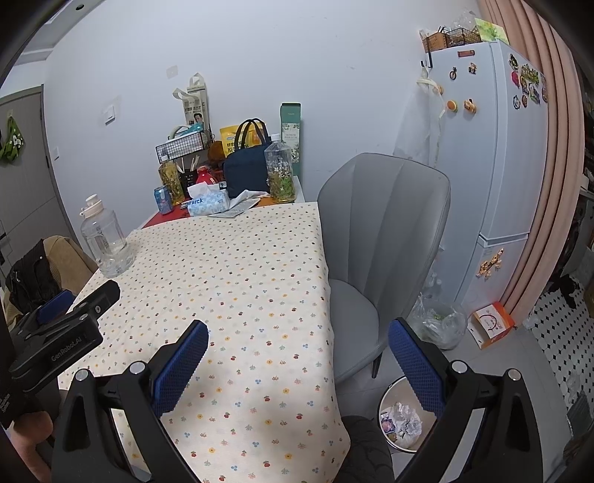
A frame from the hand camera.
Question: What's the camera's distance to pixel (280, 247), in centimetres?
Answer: 52.8

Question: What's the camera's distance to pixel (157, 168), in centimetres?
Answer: 104.1

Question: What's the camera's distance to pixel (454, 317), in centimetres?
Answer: 81.5

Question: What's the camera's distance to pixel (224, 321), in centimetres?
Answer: 35.6

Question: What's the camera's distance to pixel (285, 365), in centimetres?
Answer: 28.3

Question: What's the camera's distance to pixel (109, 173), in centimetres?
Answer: 101.3

